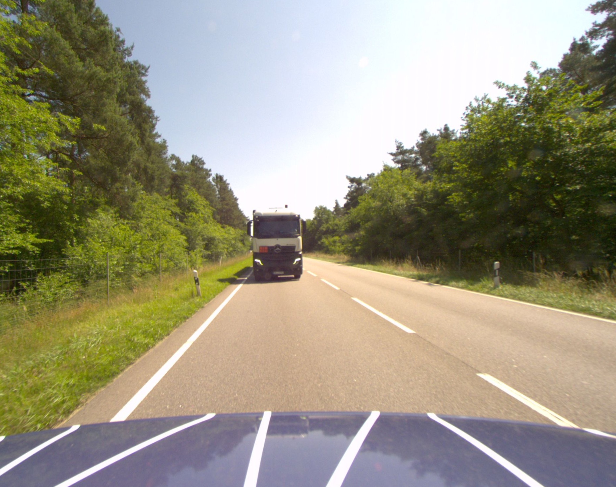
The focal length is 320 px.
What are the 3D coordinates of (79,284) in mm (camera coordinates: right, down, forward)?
(-9221, 1625, 11700)

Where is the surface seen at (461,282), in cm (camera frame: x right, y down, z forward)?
(613, 163, 1392)

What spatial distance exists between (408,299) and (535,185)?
913 cm

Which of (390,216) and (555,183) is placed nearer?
(555,183)

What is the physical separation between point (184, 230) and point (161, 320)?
32.1 metres

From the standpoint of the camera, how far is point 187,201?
39667 mm

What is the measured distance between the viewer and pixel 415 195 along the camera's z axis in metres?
30.0

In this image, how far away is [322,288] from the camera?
13379 mm

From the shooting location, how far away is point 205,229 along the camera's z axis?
37.5m

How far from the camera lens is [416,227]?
1134 inches

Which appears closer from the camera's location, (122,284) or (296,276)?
(122,284)

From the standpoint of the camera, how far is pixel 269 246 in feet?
54.4

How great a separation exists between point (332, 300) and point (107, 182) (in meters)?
12.6

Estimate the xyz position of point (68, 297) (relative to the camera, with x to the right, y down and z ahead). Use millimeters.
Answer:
(-8332, 1853, 10036)

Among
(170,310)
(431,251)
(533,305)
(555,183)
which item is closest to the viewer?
(170,310)

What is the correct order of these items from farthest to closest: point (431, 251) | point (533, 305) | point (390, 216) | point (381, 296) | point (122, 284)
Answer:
point (390, 216)
point (431, 251)
point (122, 284)
point (381, 296)
point (533, 305)

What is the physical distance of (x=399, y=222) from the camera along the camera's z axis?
30.0m

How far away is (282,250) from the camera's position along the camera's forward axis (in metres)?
16.6

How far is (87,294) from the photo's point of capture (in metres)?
11.5

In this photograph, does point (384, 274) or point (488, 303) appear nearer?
point (488, 303)

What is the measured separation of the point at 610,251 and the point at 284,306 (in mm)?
15291

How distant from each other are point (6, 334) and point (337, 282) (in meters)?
12.2

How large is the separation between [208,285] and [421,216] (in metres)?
19.8
